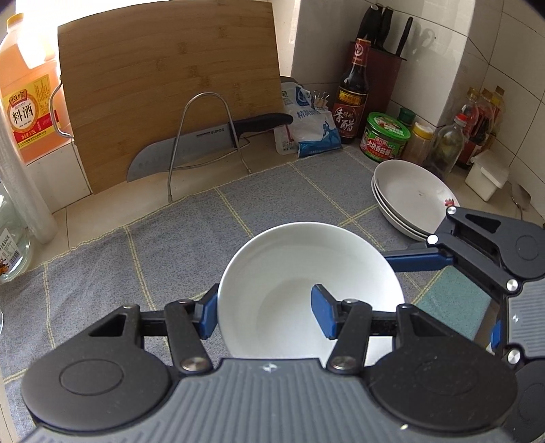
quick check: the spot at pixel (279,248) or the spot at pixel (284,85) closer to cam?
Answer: the spot at pixel (279,248)
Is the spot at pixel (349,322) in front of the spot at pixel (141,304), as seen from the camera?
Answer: yep
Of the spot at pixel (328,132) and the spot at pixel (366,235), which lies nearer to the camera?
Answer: the spot at pixel (366,235)
